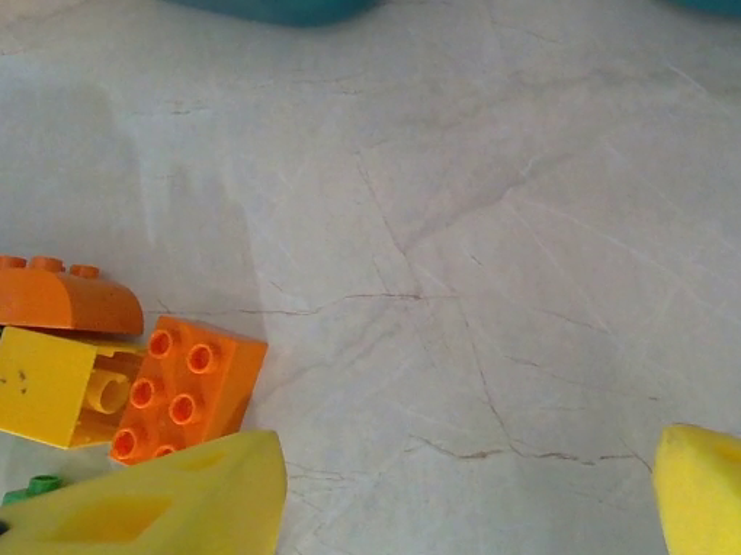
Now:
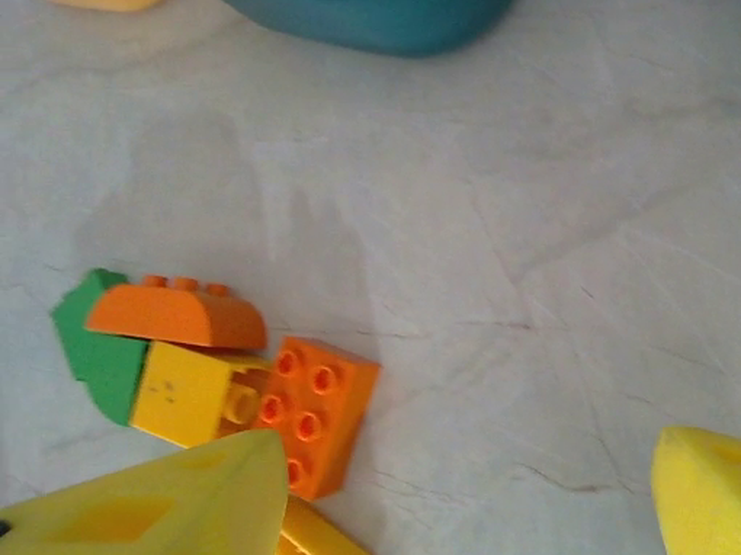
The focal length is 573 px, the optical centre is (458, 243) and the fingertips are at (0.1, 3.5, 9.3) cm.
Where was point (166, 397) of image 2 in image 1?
[18, 388]
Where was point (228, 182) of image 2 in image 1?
[100, 157]
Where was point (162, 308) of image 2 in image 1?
[16, 291]
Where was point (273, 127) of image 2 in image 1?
[151, 99]
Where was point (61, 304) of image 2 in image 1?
out of view
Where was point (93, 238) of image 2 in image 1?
out of view
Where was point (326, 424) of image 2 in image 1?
[204, 406]
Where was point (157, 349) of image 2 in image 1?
[9, 335]
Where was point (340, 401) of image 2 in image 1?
[220, 381]
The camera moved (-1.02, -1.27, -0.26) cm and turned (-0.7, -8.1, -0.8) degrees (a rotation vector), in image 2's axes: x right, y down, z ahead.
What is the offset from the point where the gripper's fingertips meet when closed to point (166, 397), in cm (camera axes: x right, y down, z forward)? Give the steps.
In image 1: (18, 388)
Lens distortion: small
Corrected for the turn = (18, 388) rotated by (0.7, 8.1, 0.8) degrees = (134, 363)
Shift in y = 363 − 397 = -34 px
Pixels from centre = 363 − 243 = 120 px
Depth = (focal length × move down − pixels from centre × move ahead) ÷ shift = (573 × (-1.27) − 120 × (-0.26)) ÷ (-34) = (-727.71 − (-31.2)) ÷ (-34) = -696.51 ÷ (-34) = 20.5 cm
Right of the camera ≈ -10.6 cm
Down from the camera ≈ 5.6 cm
From the fingertips = (right, down, depth) − fingertips = (-10.6, 5.6, 20.5) − (0.1, 3.5, 9.3) = (-10.7, 2.1, 11.2) cm
Between the fingers? no
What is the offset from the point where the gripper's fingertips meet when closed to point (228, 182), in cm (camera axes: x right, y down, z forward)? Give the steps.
In image 1: (100, 157)
Lens distortion: small
Corrected for the turn = (100, 157) rotated by (0.7, 8.1, 0.8) degrees = (205, 152)
Shift in y = 152 − 182 = -30 px
Pixels from centre = 152 − 243 = -91 px
Depth = (focal length × move down − pixels from centre × move ahead) ÷ shift = (573 × (-1.27) − (-91) × (-0.26)) ÷ (-30) = (-727.71 − 23.66) ÷ (-30) = -751.37 ÷ (-30) = 25.0 cm
Right of the camera = (x − centre x) × depth ÷ focal length = (228 − 458) × 25.0 ÷ 573 = -10.0 cm
Down from the camera = (y − centre y) × depth ÷ focal length = (182 − 243) × 25.0 ÷ 573 = -2.7 cm
From the fingertips = (right, down, depth) − fingertips = (-10.0, -2.7, 25.0) − (0.1, 3.5, 9.3) = (-10.1, -6.2, 15.7) cm
Between the fingers? no
